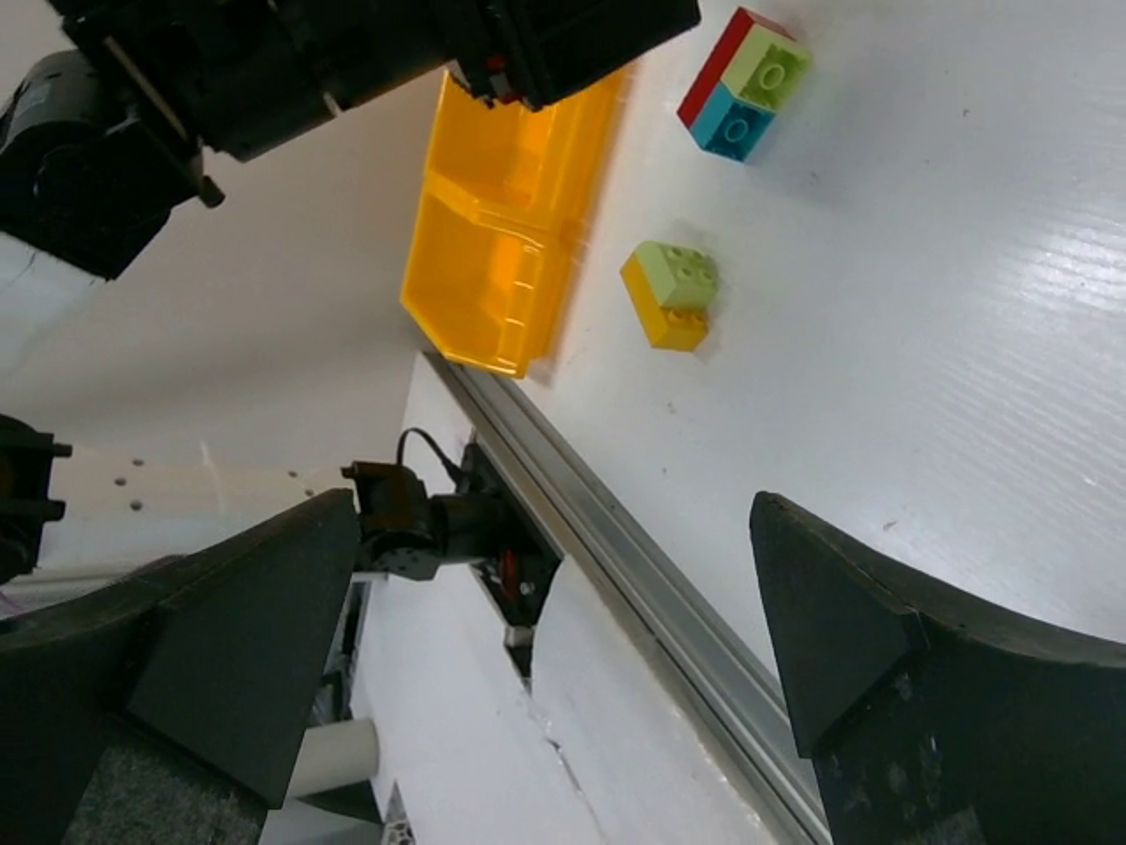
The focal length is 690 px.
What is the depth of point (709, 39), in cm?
42.3
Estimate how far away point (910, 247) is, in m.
0.305
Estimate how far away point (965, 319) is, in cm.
28.4
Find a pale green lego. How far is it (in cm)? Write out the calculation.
Pixel: (681, 273)
Edge pixels: (646, 275), (716, 275)
Span in the image = 716 − 646 = 70 px
Real span ≈ 4.1 cm
Distance from the camera = focal length × real span / span in the image = 690 × 4.1 / 70 = 40.4 cm
